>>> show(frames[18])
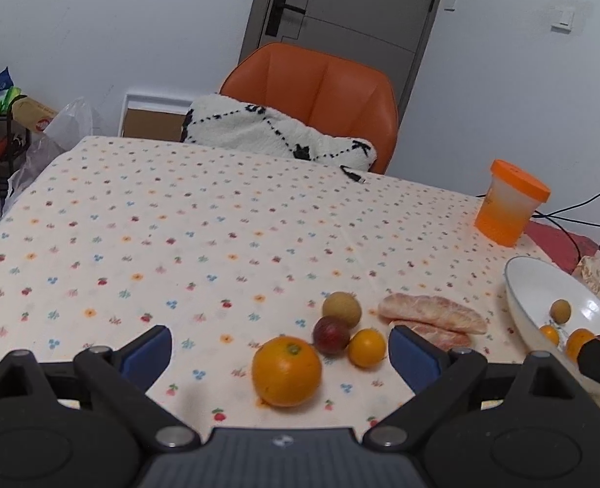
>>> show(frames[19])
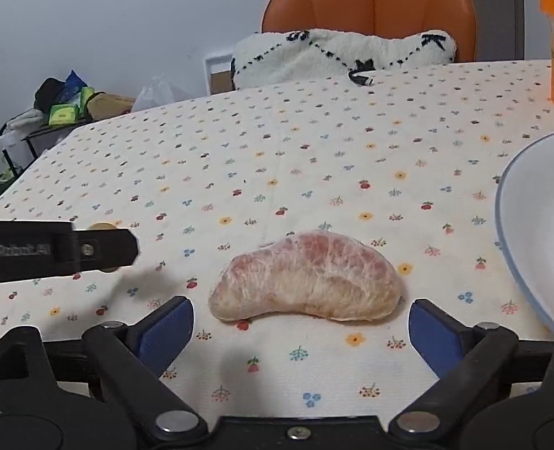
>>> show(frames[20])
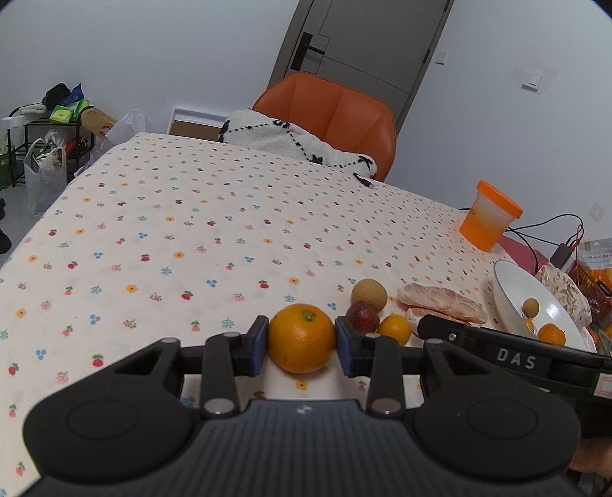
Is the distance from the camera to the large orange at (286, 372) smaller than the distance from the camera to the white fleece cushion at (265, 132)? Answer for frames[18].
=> yes
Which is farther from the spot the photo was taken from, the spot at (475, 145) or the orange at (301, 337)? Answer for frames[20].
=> the spot at (475, 145)
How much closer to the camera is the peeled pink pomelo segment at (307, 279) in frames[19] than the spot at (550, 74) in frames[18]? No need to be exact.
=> 713mm
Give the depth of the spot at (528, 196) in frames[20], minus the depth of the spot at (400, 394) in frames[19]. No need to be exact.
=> 668mm
